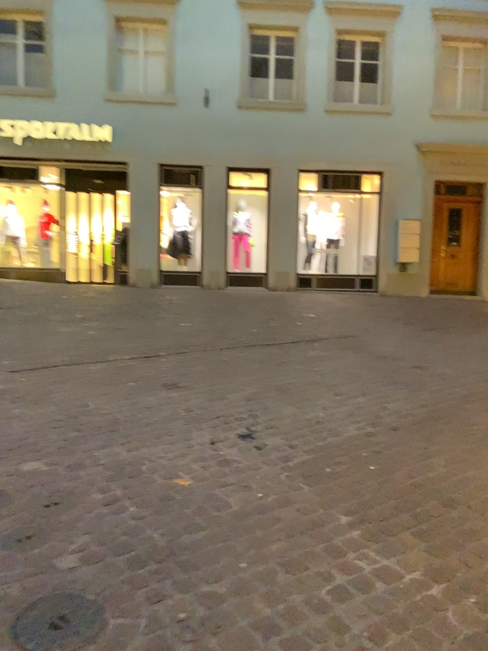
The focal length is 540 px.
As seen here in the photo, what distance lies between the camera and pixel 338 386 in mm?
4578

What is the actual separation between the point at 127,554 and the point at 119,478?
656 millimetres

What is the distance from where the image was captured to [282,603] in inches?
72.8

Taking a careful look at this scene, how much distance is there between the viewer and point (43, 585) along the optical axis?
6.12ft

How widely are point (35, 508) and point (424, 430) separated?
2422mm

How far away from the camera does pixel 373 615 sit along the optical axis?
1812 millimetres

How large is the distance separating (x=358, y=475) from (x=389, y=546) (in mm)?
666

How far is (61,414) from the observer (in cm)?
353

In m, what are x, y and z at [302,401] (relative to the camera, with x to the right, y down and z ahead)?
(0.46, 0.64, 4.13)

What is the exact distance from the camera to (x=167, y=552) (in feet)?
6.91

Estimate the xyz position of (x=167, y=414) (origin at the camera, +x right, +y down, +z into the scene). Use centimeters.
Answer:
(-52, 66, 370)

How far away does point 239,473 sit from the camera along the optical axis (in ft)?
9.33

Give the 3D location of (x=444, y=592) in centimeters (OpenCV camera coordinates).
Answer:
(72, 98, 193)

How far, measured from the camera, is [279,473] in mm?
2873

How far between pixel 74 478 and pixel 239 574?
3.55ft

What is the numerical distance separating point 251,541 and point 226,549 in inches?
4.8

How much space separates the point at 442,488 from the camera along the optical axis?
8.98 ft
